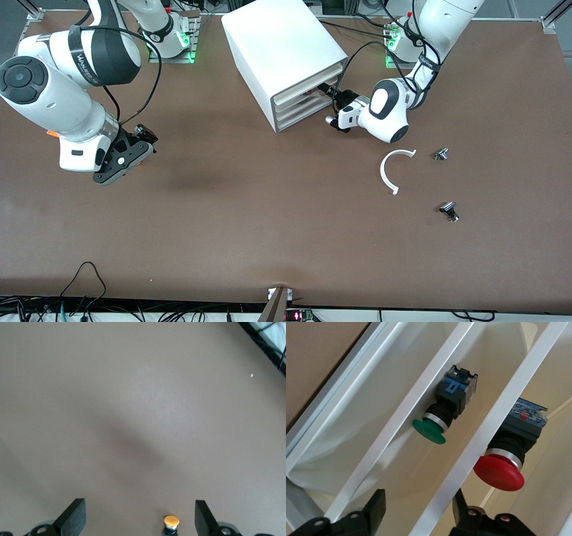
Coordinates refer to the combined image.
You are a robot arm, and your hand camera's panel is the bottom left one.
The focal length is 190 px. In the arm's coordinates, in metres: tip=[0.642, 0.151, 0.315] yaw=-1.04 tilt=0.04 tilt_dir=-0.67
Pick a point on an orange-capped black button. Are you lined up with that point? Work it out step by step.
Orange-capped black button: pixel (171, 529)
Where the gripper would land: (145, 446)
Error right in the picture ~ 0.063 m
Error up in the picture ~ -0.212 m
Picture right, in the arm's axes = (cos(yaw), sin(yaw)) = (cos(-1.04), sin(-1.04)) = (0.506, -0.862)
Picture up, in the arm's axes = (-sin(yaw), cos(yaw)) = (0.862, 0.506)
Move = error right * picture right + error up * picture up = 0.063 * (0.506, -0.862) + (-0.212) * (0.862, 0.506) = (-0.151, -0.162) m
New position = tip + move = (0.642, 0.151) + (-0.151, -0.162) = (0.491, -0.011) m
Length of the move = sqrt((-0.151)**2 + (-0.162)**2) = 0.221 m
Lined up (within 0.02 m)? 0.221 >= 0.02, so no
